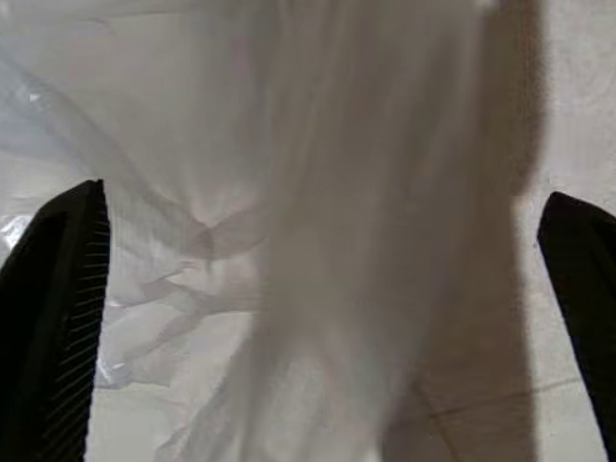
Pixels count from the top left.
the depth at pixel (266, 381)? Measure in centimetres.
38.3 cm.
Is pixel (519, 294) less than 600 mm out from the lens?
Yep.
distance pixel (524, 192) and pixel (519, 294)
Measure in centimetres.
5.6 cm.
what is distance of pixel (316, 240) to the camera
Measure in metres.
0.322 m.
